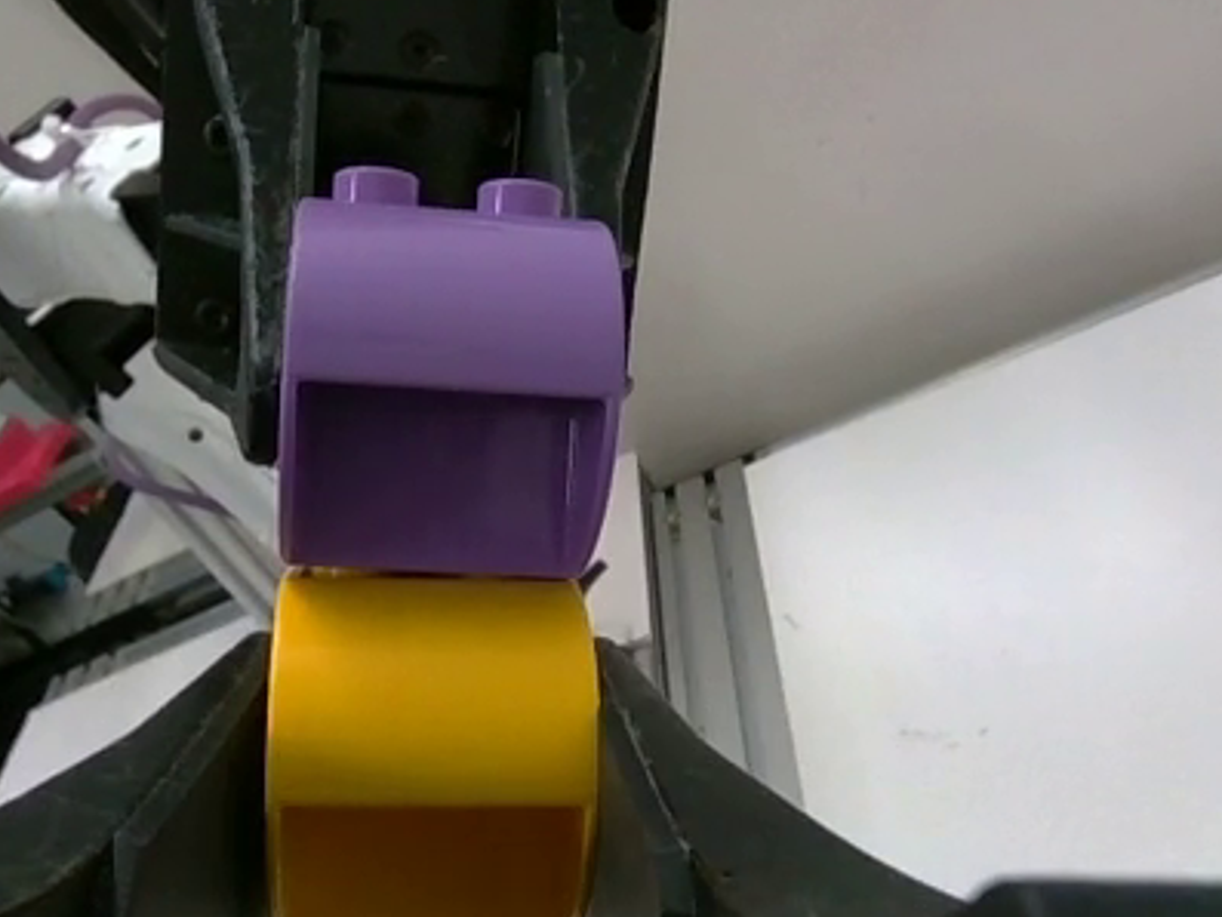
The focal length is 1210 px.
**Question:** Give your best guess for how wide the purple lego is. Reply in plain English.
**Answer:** Looks like 32 mm.

